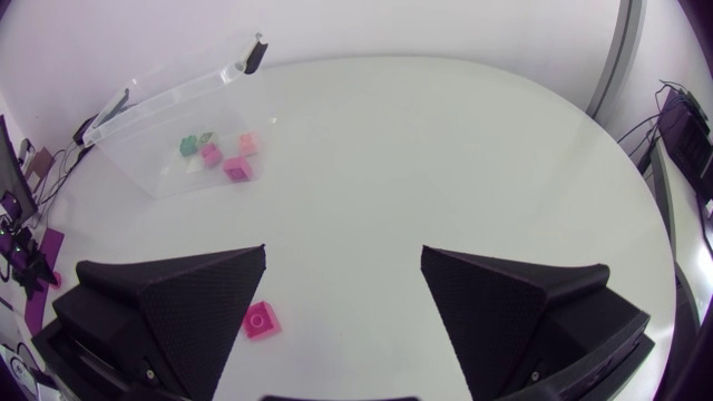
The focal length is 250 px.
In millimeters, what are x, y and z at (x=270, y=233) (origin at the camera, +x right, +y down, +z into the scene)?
(-92, 55, 294)

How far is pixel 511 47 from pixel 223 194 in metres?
0.775

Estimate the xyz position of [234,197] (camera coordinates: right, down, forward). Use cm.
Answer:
(-16.0, 1.4, 33.7)

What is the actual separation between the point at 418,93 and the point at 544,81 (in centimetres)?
52.2

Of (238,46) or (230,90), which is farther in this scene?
(238,46)

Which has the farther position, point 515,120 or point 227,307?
point 515,120

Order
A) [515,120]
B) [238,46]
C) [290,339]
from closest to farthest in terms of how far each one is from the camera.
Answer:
[290,339] < [238,46] < [515,120]

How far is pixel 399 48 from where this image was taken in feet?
1.887

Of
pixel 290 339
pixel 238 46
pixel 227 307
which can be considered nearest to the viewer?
pixel 227 307

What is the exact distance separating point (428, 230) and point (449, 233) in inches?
1.00

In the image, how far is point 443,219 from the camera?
0.282 m

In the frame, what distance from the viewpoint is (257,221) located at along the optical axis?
0.308 metres

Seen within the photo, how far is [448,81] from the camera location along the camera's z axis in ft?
1.567

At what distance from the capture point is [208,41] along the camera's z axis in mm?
550

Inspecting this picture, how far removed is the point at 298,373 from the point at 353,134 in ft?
1.098

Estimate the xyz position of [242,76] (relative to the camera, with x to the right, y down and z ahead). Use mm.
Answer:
(-124, -133, 264)

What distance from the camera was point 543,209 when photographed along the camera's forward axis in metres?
0.267

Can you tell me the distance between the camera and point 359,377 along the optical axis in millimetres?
186

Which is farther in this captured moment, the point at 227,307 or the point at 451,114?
the point at 451,114

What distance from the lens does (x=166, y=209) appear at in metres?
0.337

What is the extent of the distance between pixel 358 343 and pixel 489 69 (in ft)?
2.120

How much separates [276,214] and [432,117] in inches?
11.57

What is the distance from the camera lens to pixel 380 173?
0.336 meters
